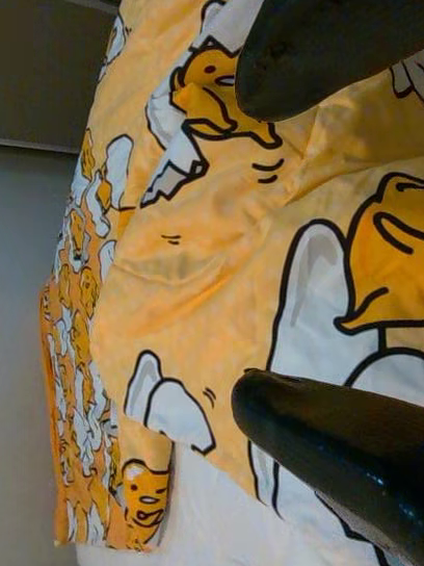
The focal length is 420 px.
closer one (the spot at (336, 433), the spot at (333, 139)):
the spot at (336, 433)
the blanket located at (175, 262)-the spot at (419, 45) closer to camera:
the spot at (419, 45)
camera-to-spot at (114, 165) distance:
667mm
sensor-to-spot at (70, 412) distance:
1096mm
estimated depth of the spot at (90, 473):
934mm
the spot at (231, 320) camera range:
392mm
